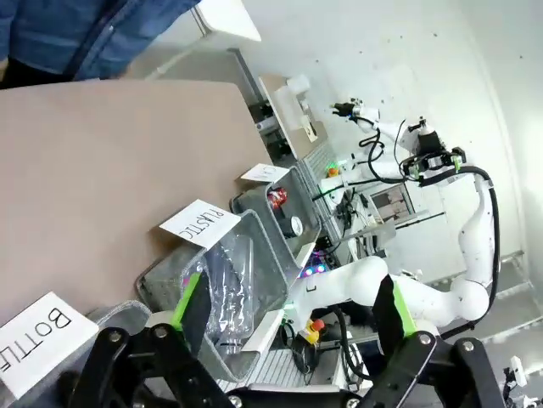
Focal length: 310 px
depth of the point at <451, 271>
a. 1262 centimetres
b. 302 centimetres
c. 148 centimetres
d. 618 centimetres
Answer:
b.
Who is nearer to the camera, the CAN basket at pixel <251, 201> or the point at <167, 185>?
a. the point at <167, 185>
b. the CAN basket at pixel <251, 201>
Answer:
a.
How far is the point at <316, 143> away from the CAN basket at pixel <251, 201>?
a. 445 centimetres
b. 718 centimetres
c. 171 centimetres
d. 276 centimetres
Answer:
c.
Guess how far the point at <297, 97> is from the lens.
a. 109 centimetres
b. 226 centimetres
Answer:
b.
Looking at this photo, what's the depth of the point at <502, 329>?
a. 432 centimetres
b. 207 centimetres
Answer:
b.
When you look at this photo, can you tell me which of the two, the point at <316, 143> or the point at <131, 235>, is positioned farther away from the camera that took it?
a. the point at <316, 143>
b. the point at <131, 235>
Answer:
a.
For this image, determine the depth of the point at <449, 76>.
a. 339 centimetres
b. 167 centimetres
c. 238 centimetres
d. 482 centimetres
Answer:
c.
